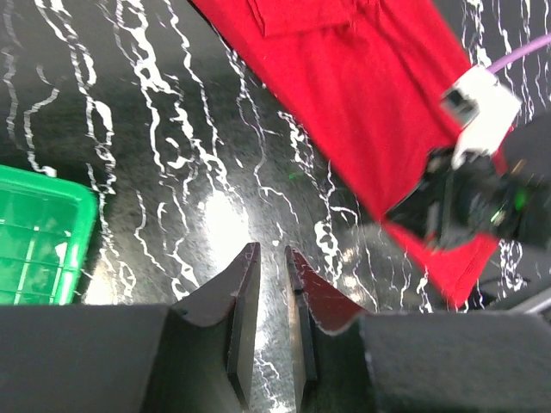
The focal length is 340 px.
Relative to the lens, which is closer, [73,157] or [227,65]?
[73,157]

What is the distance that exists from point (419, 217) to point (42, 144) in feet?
1.165

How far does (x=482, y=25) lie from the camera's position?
1.533 feet

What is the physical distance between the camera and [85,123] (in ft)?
0.986

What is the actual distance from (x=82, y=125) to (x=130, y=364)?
32.6 centimetres

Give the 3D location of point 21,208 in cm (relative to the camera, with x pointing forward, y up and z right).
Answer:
(28.4, 0.1, -21.9)

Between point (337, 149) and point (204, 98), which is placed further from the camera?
point (337, 149)

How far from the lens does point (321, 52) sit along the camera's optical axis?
372mm

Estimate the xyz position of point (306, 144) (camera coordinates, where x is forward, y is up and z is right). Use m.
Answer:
(0.379, 0.074, 0.034)

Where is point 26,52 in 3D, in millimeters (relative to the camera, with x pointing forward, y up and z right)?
(283, 134, -213)

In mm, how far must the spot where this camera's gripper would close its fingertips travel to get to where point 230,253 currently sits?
211

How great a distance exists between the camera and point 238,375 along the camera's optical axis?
0.072m

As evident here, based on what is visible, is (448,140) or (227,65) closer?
(227,65)

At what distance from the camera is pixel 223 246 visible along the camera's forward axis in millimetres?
350

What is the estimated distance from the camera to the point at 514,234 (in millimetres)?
254

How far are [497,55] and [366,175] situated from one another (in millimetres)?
290

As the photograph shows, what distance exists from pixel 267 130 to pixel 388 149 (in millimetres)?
151

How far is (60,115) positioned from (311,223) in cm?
26.7

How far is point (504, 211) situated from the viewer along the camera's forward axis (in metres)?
0.258

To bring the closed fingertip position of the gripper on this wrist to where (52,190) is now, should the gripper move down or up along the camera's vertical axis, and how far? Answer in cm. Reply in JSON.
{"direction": "up", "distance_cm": 3.3}

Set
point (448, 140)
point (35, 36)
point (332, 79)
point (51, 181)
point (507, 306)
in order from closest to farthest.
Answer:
1. point (51, 181)
2. point (35, 36)
3. point (332, 79)
4. point (448, 140)
5. point (507, 306)

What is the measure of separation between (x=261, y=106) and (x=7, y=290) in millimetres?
289

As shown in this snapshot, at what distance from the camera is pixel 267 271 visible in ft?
1.211

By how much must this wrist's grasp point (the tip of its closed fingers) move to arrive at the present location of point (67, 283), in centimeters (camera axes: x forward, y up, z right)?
(9.7, -3.6, -15.3)

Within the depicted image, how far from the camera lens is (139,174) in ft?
1.046

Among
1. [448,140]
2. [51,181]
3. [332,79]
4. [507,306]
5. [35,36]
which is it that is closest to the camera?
[51,181]

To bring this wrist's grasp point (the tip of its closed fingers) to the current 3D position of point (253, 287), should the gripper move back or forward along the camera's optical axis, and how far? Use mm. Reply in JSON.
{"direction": "back", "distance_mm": 44}
